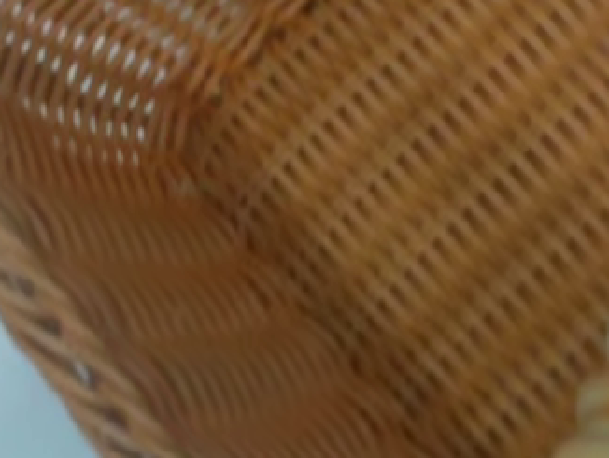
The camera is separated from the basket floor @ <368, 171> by 0.318 meters.
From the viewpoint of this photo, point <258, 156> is 0.329 meters away.
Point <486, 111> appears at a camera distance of 0.311 meters.
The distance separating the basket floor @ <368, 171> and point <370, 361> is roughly 0.054 meters.
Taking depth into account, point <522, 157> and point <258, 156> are 0.075 meters apart.
